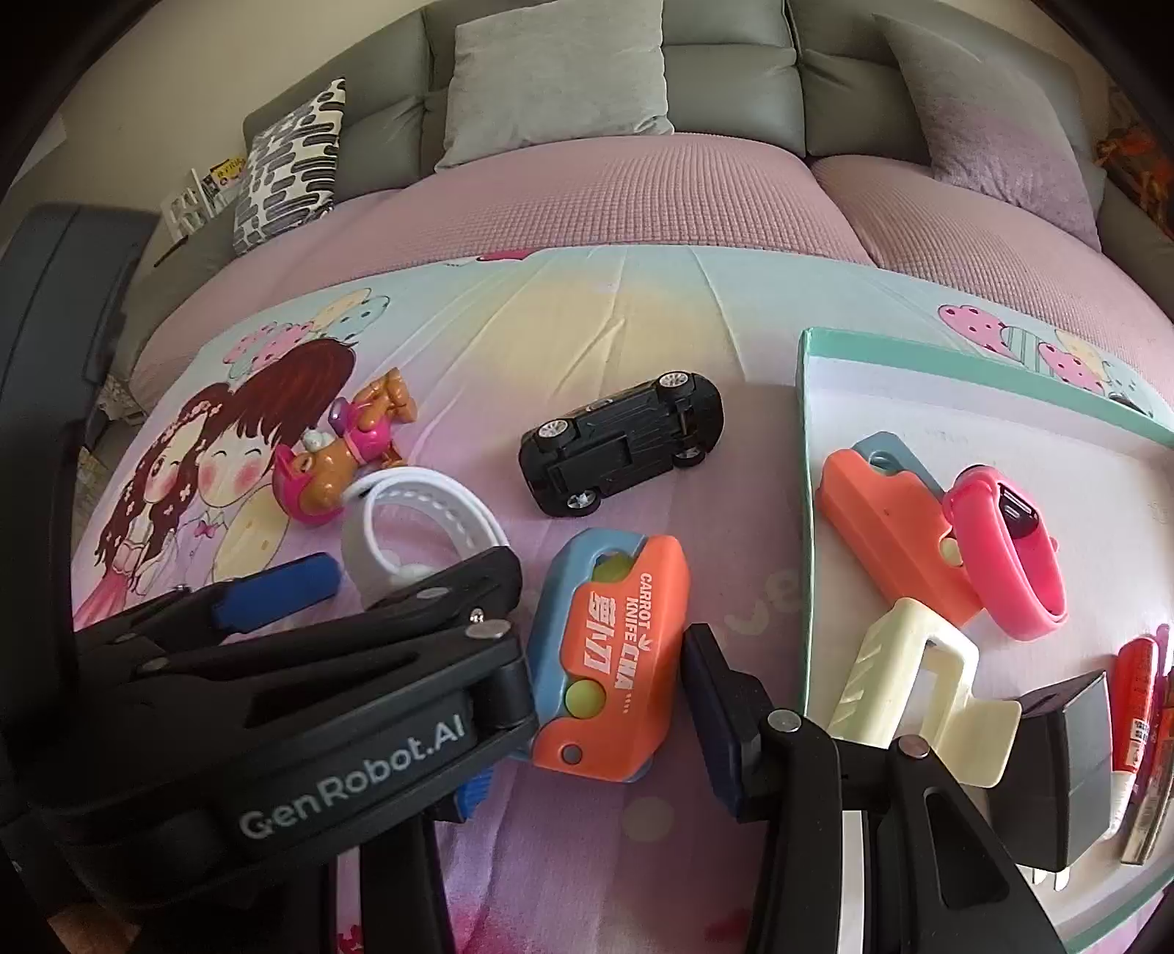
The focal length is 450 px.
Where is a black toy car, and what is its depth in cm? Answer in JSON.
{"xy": [642, 432], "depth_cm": 15.1}
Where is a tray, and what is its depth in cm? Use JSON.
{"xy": [963, 409], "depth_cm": 14.6}
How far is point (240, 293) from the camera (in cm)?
54.1
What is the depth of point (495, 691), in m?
0.067
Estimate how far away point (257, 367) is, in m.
0.277
